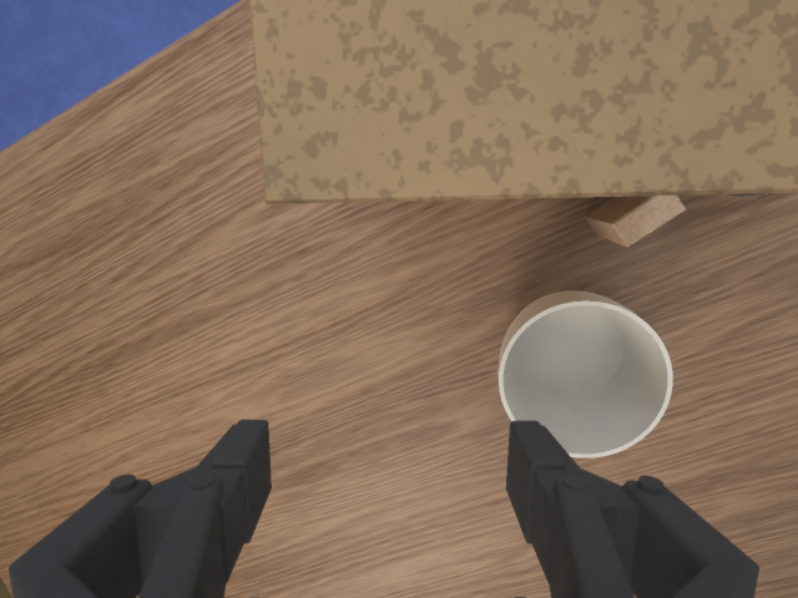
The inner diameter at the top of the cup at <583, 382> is 0.068 m.
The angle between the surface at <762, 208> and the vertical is 90°.
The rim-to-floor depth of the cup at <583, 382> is 0.049 m.
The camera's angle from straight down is 15°.
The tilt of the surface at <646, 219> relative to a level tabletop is 0°.
